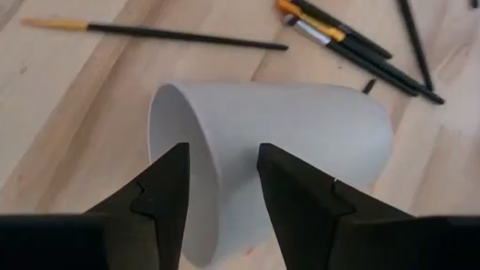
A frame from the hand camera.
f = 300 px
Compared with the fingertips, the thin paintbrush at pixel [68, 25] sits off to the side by 8cm left.
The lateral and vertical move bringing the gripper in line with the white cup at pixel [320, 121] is 4cm right and 1cm up.
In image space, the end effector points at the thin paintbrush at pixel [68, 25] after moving up.
